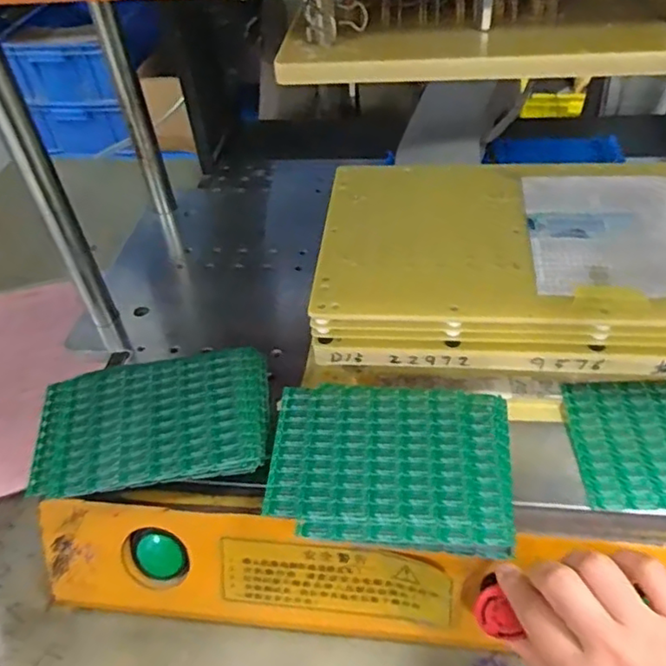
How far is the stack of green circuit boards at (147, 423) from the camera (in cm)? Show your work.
Edge pixels: (36, 438), (269, 408)
True size: about 16.3 cm
Apparent size = sqrt((269 - 36)^2 + (438 - 408)^2) = 235 px
Focal length: about 610 px
Depth = focal length * true size / apparent size = 610 * 16.3 / 235 = 42.3 cm
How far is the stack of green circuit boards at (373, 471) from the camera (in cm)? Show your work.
Edge pixels: (271, 453), (511, 479)
True size: about 15.2 cm
Apparent size = sqrt((511 - 271)^2 + (479 - 453)^2) = 241 px
Depth = focal length * true size / apparent size = 610 * 15.2 / 241 = 38.5 cm
